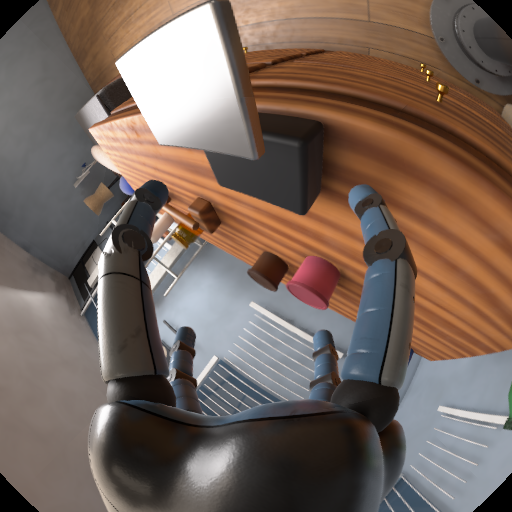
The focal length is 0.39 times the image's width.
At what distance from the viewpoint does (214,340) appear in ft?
6.164

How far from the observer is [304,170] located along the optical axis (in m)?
0.180

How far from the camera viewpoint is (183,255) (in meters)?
2.440

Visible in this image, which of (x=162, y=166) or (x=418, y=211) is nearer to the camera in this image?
(x=418, y=211)

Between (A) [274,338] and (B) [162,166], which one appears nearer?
(B) [162,166]

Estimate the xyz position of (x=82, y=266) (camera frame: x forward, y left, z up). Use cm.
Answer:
(274.1, 318.0, -19.2)

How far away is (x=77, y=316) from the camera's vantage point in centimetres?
212.1

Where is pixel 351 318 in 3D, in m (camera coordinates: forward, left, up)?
(0.607, -0.322, -0.211)

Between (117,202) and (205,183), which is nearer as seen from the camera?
(205,183)

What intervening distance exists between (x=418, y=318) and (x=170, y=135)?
1.797 ft

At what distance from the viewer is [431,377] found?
1.021 meters

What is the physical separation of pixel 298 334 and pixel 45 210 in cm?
416.7

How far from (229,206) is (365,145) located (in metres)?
0.352

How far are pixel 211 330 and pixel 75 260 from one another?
10.756 feet

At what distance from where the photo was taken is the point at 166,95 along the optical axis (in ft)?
0.347

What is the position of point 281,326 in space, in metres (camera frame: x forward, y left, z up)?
(1.835, -0.243, -0.671)

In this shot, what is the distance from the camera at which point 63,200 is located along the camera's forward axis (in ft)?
7.336

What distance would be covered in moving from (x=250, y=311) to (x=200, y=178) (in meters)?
1.698

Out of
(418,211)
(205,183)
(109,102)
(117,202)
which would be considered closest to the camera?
(418,211)

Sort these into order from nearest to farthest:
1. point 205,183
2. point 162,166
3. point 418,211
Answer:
1. point 418,211
2. point 205,183
3. point 162,166

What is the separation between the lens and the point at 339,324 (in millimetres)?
1731

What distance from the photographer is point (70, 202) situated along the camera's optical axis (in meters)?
2.373

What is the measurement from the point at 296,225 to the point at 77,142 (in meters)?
3.858
